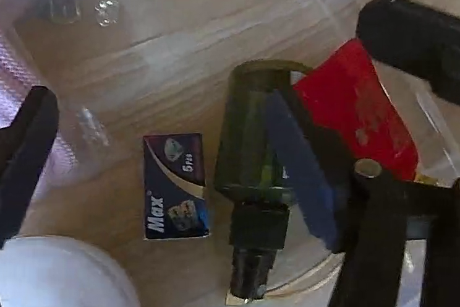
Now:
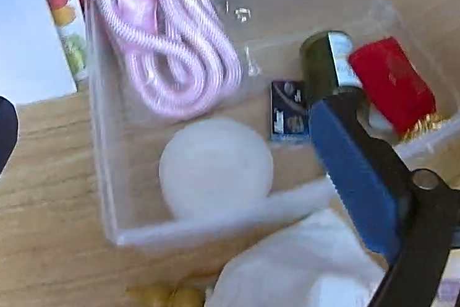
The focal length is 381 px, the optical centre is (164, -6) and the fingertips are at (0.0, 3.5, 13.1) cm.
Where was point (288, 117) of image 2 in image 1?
[171, 206]
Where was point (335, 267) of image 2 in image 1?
out of view
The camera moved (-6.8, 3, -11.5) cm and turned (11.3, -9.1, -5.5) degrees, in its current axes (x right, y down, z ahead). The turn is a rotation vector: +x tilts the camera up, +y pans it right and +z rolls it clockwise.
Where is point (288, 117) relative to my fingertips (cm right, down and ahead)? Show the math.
Match in image 1: (171, 206)
Lens distortion: noticeable, but triangulation still works here
Corrected for the turn = (171, 206) rotated by (-11.3, 9.1, 5.5) degrees = (210, 325)
Disparity in y = 325 - 117 = 208 px
Pixels from centre = 325 - (-6) = 331 px
Depth = (focal length * move down - pixels from centre * move ahead) / disparity = (381 * 3 - 331 * (-11.5)) / 208 = (1143 - (-3806.5)) / 208 = 4949.5 / 208 = 23.8 cm
Right of the camera ~ 8.4 cm
Down from the camera ~ 8.3 cm
Offset = (right, down, depth) - fingertips = (8.4, 8.3, 23.8) - (0.0, 3.5, 13.1) = (8.4, 4.8, 10.7) cm
If I closed now, would that point be between the fingertips? no
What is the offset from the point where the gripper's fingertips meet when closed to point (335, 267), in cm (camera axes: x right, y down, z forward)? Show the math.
Match in image 1: out of view, so can't triangulate
Depth ~ 12.6 cm
Right of the camera ~ 7.7 cm
Down from the camera ~ 12.3 cm
Offset = (right, down, depth) - fingertips = (7.7, 12.3, 12.6) - (0.0, 3.5, 13.1) = (7.7, 8.8, -0.5) cm
If I closed now, would that point be between the fingertips? no
